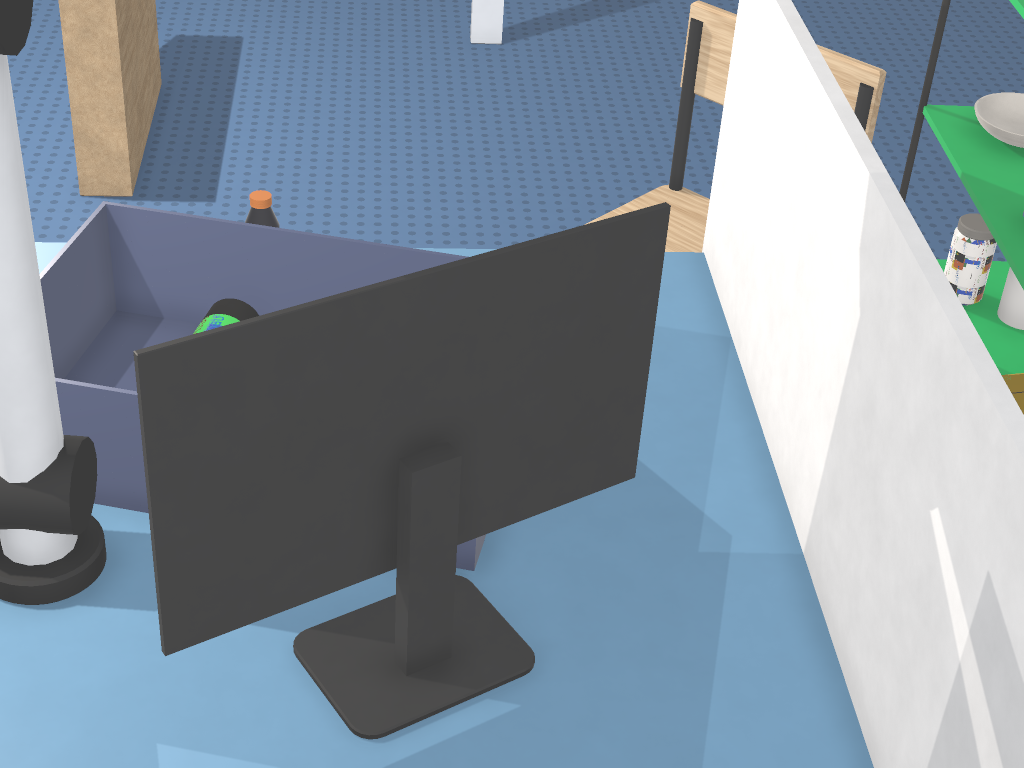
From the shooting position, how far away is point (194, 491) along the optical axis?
1.392 meters

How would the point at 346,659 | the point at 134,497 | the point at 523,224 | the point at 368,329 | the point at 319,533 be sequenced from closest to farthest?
the point at 368,329 < the point at 319,533 < the point at 346,659 < the point at 134,497 < the point at 523,224

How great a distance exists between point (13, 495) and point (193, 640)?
0.993 ft

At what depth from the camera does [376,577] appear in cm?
178.7

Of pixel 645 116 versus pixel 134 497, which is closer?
pixel 134 497

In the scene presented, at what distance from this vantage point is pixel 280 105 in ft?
14.683

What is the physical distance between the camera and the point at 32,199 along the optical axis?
395.7cm

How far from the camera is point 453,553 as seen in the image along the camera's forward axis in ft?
5.219

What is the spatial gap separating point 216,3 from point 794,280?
3.562m

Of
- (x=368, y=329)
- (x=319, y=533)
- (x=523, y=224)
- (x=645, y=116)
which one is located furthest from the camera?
(x=645, y=116)

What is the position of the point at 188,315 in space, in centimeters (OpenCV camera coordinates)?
(-44.4, -9.4, 217.7)

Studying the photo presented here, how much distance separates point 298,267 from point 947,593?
1.022 meters

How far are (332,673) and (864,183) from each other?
0.751m

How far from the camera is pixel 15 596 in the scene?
5.602 ft

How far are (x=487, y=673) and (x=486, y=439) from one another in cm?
26.4

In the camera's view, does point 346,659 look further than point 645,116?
No

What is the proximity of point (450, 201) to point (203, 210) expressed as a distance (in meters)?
0.624

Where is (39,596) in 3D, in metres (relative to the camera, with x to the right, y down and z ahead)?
(-0.509, 0.229, 1.708)

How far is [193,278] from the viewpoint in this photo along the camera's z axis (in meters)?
2.141

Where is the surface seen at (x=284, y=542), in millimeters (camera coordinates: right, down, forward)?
(-213, 149, 1487)

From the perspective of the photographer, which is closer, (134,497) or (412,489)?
(412,489)

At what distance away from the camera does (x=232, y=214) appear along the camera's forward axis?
395.4 centimetres

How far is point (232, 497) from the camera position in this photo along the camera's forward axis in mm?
1421
